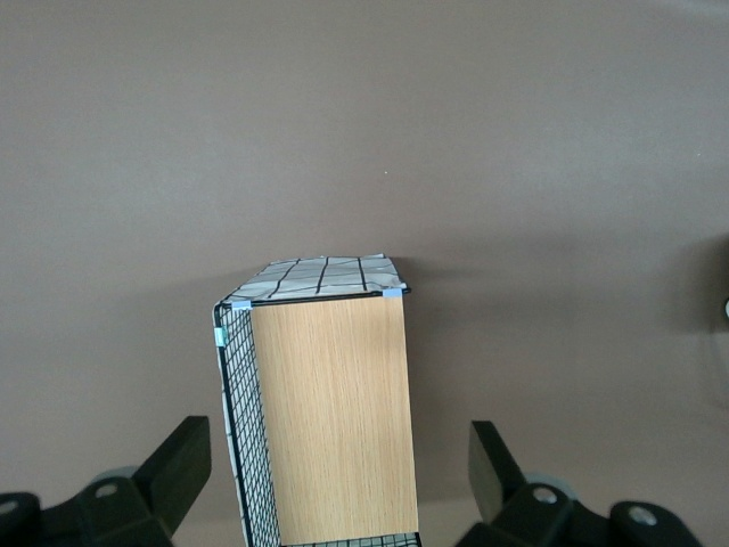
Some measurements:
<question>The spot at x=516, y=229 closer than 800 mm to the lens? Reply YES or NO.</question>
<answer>YES</answer>
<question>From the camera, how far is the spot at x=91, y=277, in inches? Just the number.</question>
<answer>22.0</answer>
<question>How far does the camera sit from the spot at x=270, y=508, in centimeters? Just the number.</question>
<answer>43.2</answer>
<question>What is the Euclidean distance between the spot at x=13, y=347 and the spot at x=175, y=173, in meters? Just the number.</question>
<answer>0.312</answer>
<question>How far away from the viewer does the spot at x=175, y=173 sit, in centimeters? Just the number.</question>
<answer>54.1</answer>
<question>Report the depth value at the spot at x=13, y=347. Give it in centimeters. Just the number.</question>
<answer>56.8</answer>
